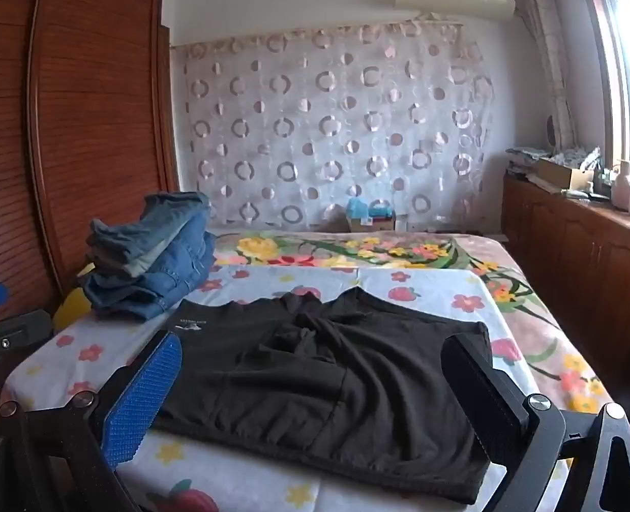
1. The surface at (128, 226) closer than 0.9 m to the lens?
yes
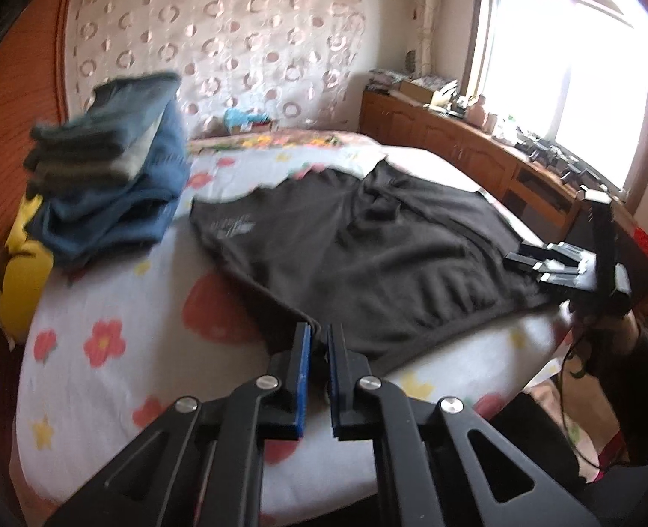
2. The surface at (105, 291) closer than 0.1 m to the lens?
no
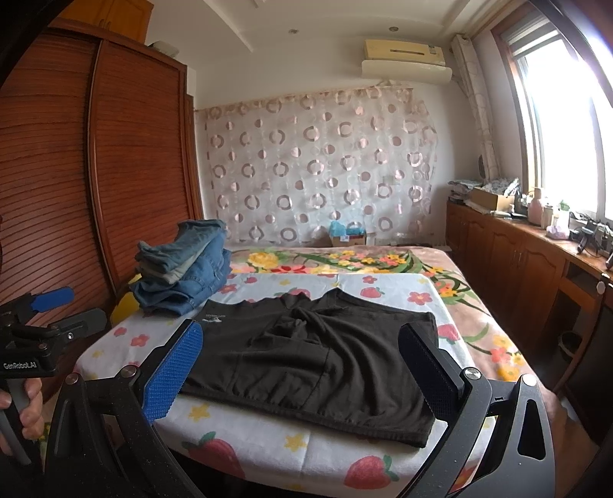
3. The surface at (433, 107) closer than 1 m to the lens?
no
